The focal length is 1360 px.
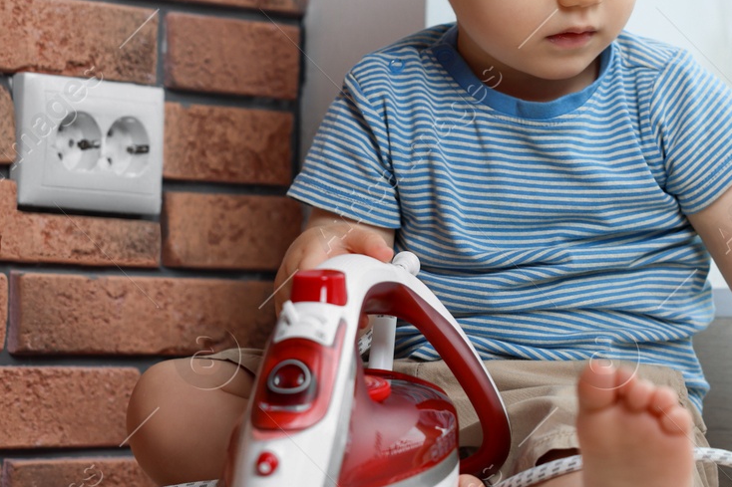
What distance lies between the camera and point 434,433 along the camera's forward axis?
86 centimetres

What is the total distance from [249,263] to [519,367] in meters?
0.35

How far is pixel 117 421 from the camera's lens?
1.26m

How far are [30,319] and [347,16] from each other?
42 cm

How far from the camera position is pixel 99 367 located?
1.25 m

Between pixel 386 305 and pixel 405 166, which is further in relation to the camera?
pixel 405 166

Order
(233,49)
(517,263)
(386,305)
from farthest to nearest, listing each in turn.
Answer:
(233,49) → (517,263) → (386,305)

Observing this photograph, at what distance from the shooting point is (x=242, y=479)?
30.1 inches

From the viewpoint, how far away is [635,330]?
3.64 ft

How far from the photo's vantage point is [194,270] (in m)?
1.31

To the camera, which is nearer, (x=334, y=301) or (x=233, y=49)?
(x=334, y=301)

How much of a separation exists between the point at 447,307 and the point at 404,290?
0.83 feet

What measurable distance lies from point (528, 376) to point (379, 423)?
0.27 m

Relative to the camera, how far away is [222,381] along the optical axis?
1.06 meters

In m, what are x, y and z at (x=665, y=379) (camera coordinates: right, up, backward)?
(0.24, -0.11, -1.09)

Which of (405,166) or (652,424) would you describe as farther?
(405,166)

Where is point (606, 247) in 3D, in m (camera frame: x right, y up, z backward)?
(0.20, 0.00, -1.12)

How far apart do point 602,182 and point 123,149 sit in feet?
1.45

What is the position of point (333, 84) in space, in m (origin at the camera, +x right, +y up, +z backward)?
(-0.03, 0.16, -1.35)

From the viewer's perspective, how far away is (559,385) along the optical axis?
3.44 feet

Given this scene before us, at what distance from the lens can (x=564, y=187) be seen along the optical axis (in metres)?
1.11

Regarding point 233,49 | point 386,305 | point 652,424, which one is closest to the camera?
point 652,424

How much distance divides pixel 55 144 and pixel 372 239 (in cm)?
41
